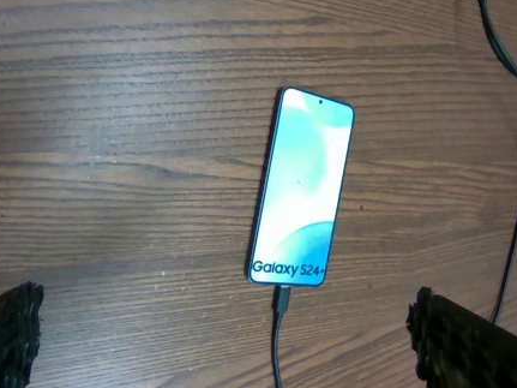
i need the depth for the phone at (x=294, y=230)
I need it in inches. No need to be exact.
About 12 inches from the camera.
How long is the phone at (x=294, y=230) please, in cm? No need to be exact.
It measures roughly 16 centimetres.
